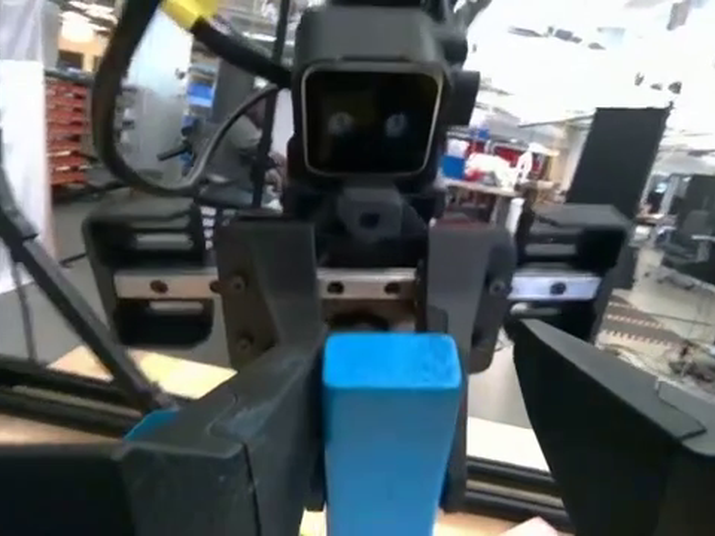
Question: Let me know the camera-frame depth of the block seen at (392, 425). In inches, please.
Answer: approx. 3 inches

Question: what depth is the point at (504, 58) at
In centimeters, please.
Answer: approx. 471 centimeters

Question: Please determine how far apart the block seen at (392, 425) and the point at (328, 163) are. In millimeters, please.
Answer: approx. 101 millimeters

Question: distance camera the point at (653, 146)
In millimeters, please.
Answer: approx. 2800 millimeters

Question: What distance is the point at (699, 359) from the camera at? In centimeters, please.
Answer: approx. 350 centimeters

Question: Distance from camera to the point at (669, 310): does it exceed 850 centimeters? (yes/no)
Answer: no

